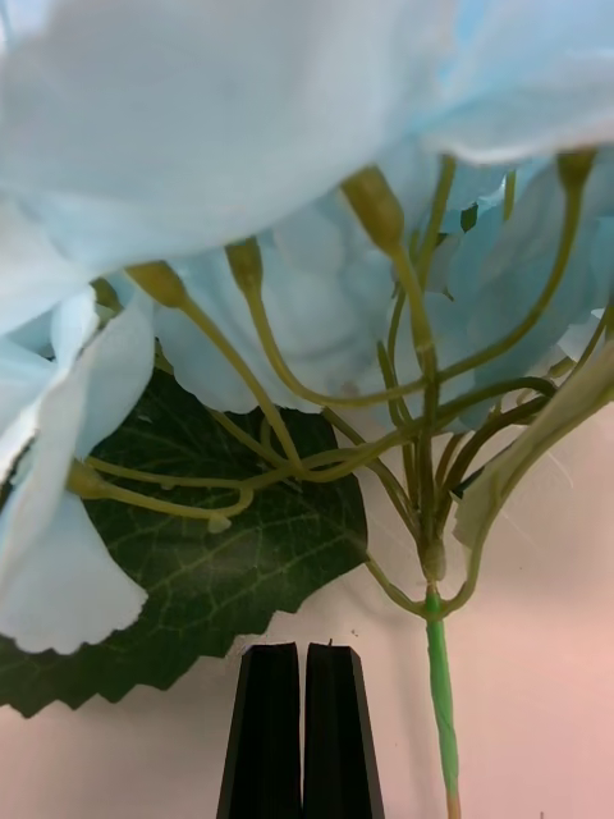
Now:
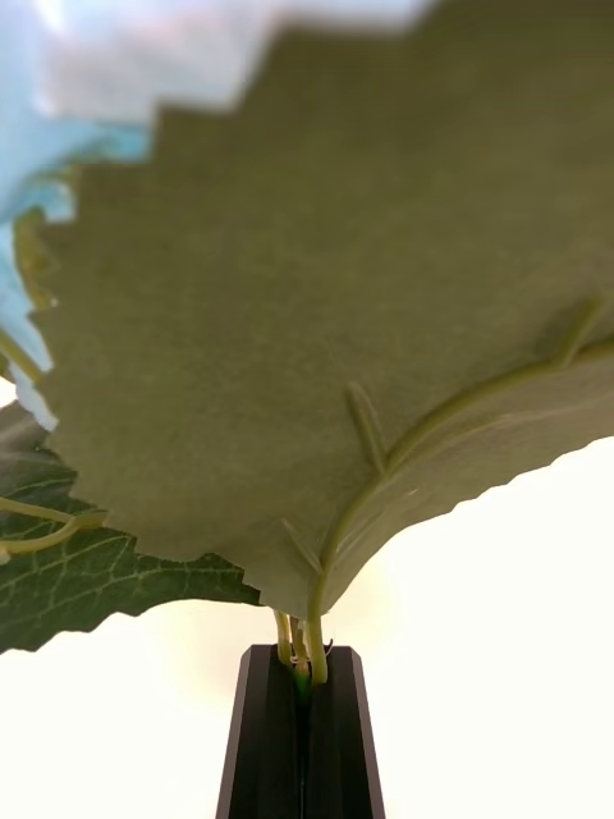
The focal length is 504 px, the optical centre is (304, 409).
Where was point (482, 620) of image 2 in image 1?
out of view
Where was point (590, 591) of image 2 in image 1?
out of view
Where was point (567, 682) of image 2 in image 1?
out of view
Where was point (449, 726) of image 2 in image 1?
out of view
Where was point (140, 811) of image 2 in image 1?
out of view
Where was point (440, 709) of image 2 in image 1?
out of view
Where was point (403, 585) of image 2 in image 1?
out of view
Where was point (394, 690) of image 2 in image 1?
out of view
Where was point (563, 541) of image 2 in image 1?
out of view
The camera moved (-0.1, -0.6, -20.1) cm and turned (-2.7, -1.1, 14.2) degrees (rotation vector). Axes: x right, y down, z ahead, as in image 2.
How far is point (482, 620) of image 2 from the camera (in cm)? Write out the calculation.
Same point in image 1: out of view, so can't triangulate
Estimated depth ≈ 33.8 cm
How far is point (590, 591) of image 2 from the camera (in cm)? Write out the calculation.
Same point in image 1: out of view, so can't triangulate
Estimated depth ≈ 36.3 cm
